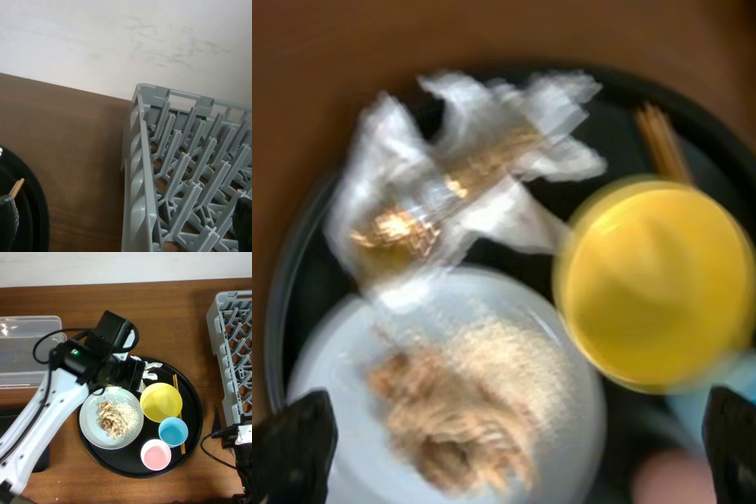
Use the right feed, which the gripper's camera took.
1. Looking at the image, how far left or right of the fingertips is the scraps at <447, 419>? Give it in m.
Left by 0.047m.
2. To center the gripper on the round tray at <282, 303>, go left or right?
Left.
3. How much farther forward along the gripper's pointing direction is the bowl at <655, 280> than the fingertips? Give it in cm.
~20.3cm.
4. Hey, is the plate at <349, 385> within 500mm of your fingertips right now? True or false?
True.
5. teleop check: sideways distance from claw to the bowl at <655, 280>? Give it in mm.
Right by 91mm.
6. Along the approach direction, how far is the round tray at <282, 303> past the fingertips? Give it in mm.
~156mm.
